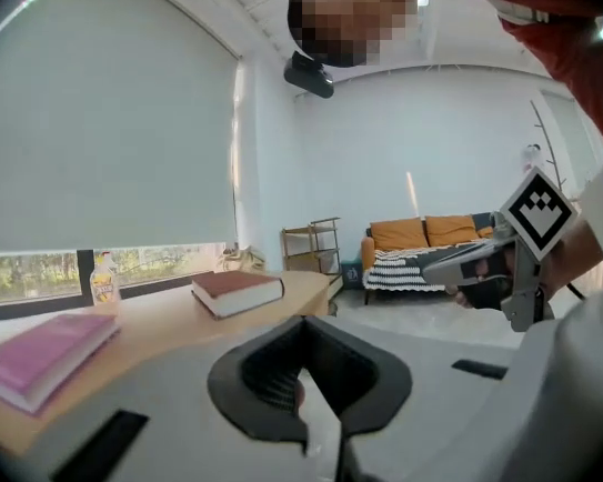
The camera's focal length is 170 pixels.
Input: how far between the point at (297, 270) and the point at (210, 293)
(Unit: cm)
Output: 123.3
Input: How much farther off is the point at (362, 184) than the point at (210, 293)? (Unit: cm)
Output: 151.8
Input: camera to the point at (287, 279) distance pls
(Unit: cm)
Output: 61.8
Input: Along the camera's viewing axis, how much farther is the point at (264, 234) than the point at (254, 260)? (Unit: cm)
Output: 20.4
Input: Tell me how far it is between the point at (415, 146) and the point at (362, 184). (Unit: cm)
Output: 80.6
Input: Quick sanity check: the point at (297, 270) more than 300 cm out from the camera?
Output: no
Input: I'd like the distance from the camera to the point at (415, 146). (Unit: cm)
Output: 155.9
